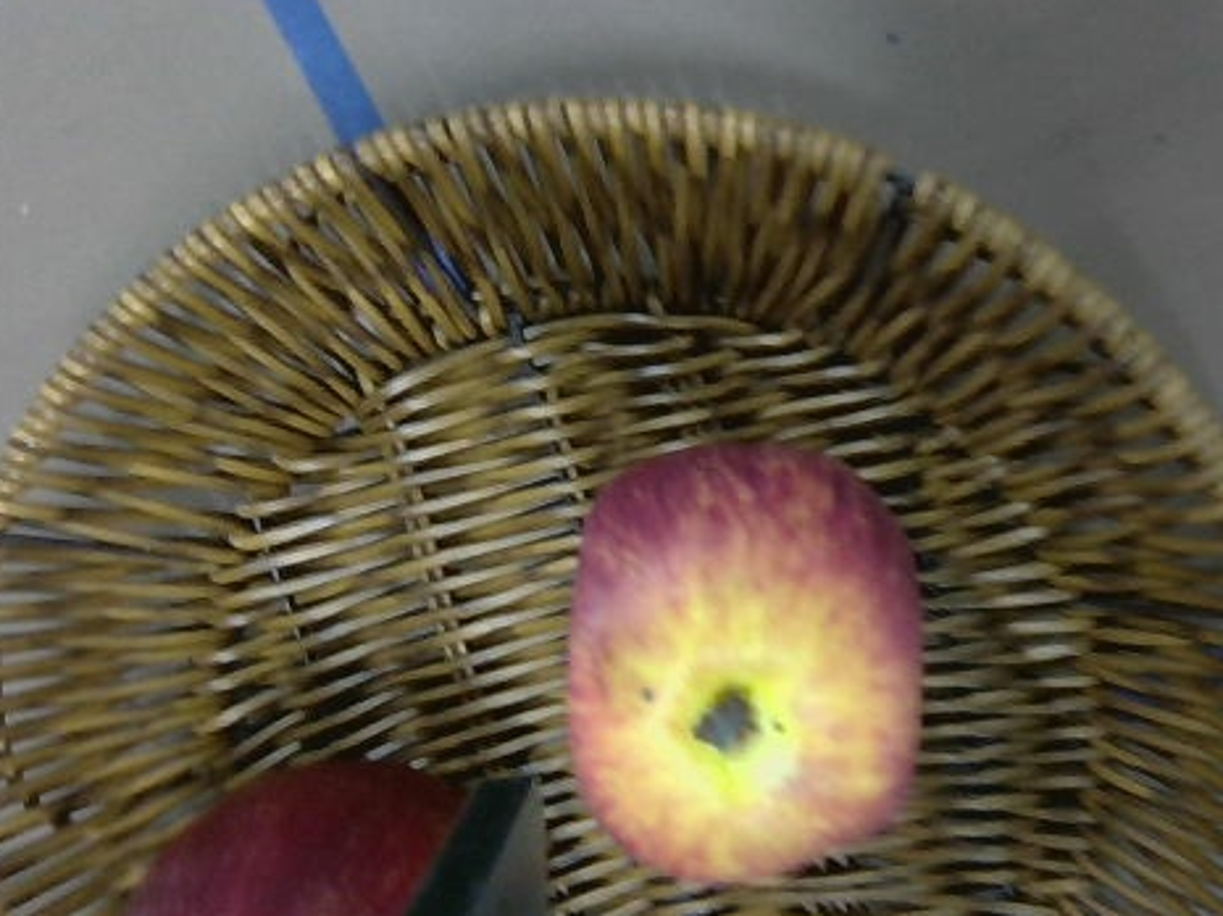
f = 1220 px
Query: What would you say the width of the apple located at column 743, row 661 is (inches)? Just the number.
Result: 2.1
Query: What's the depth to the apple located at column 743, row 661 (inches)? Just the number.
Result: 7.0
